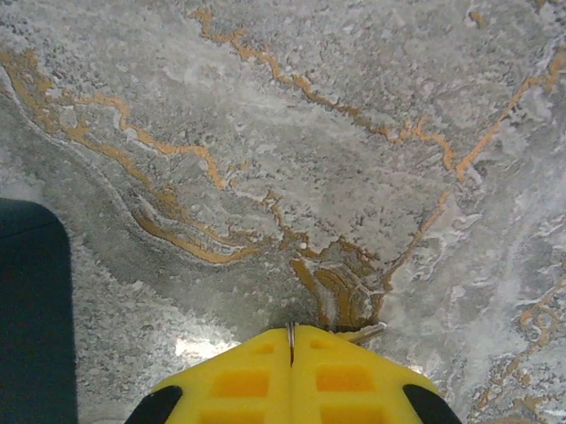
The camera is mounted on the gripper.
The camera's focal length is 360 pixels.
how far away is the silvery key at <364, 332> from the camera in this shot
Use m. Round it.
0.10
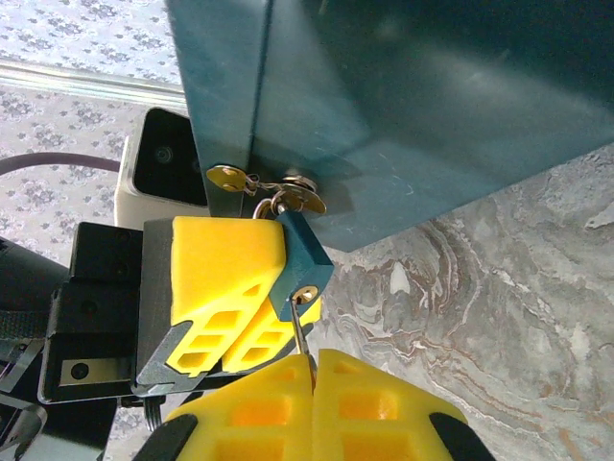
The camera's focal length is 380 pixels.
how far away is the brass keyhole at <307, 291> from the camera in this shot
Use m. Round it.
0.10
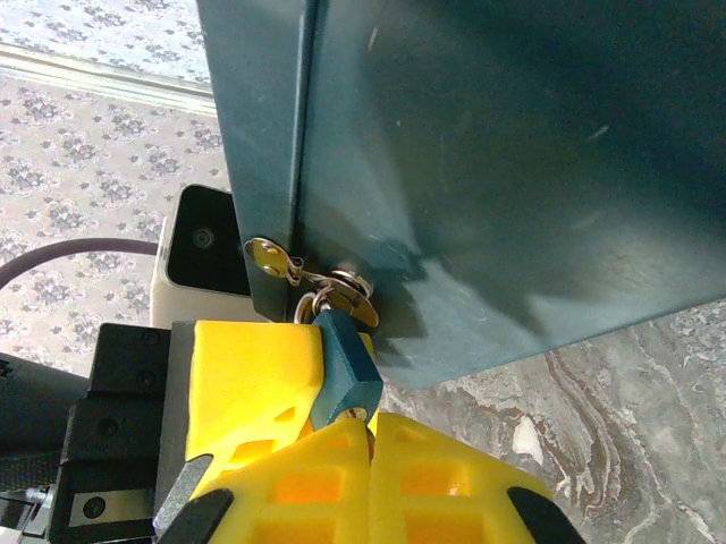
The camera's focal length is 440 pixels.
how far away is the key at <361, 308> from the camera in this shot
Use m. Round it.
0.11
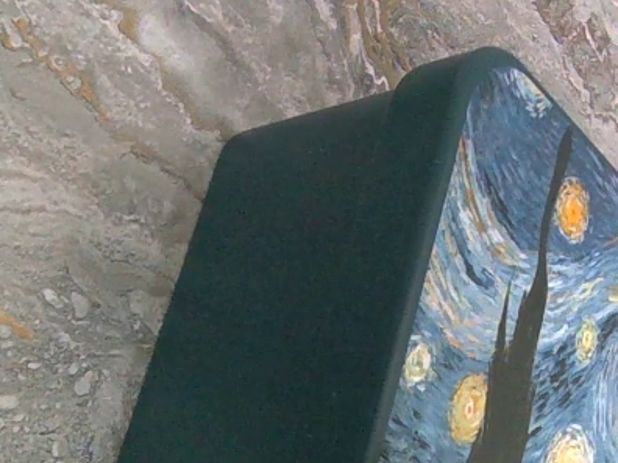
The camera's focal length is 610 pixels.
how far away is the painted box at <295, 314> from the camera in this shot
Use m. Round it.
0.11
